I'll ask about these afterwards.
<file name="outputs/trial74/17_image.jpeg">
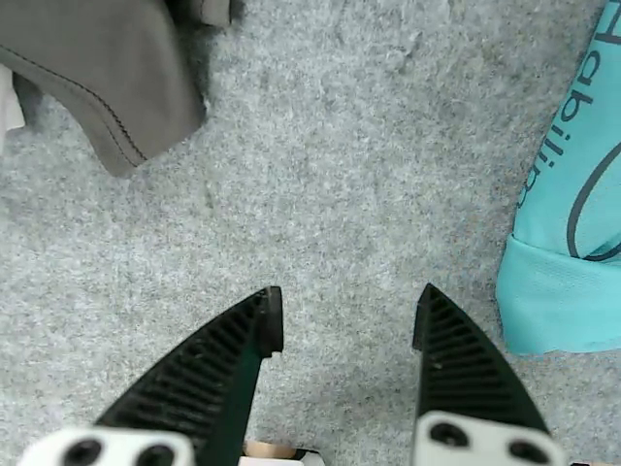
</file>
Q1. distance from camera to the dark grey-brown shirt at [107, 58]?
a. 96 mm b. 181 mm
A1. b.

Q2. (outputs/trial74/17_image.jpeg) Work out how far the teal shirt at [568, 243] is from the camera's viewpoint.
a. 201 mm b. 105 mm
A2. a.

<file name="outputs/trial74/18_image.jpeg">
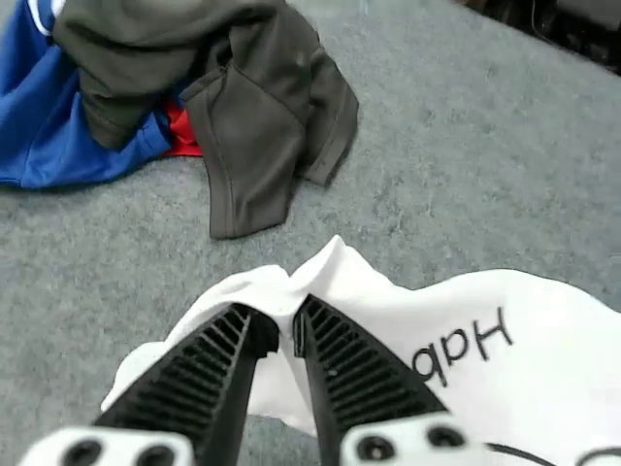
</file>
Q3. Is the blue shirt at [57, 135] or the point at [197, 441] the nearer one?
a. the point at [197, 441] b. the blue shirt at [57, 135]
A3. a.

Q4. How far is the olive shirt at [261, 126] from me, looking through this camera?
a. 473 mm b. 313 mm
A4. b.

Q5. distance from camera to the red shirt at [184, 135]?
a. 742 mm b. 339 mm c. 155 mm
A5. b.

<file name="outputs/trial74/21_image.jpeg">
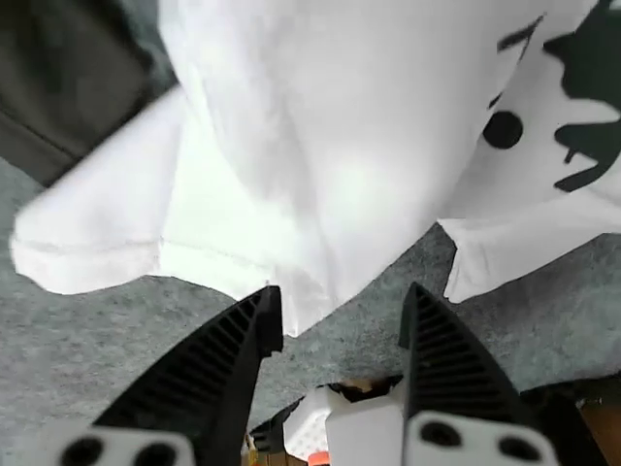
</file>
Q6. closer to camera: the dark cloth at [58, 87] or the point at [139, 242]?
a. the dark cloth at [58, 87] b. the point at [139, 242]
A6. a.

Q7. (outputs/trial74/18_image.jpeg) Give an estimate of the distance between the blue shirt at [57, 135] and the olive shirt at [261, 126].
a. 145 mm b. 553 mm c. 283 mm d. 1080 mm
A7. a.

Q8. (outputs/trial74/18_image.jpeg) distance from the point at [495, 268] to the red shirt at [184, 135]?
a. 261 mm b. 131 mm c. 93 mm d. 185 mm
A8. a.

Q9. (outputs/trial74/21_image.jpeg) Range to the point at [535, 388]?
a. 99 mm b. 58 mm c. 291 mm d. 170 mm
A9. c.

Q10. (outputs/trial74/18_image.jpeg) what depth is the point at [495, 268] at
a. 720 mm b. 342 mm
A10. b.

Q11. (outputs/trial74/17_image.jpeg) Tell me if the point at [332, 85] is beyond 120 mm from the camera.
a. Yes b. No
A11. a.

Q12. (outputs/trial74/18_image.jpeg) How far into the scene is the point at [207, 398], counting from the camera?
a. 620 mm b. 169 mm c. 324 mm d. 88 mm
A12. d.

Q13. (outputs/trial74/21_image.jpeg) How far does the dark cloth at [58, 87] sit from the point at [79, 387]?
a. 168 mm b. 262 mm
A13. a.

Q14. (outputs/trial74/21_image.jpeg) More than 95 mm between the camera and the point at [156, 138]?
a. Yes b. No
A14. a.

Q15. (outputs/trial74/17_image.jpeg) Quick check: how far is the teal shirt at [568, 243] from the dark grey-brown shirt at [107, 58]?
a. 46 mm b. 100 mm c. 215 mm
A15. c.

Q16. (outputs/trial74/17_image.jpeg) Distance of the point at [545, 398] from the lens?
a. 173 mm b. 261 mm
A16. b.

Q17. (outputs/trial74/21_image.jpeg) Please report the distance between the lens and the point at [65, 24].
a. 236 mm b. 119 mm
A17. b.

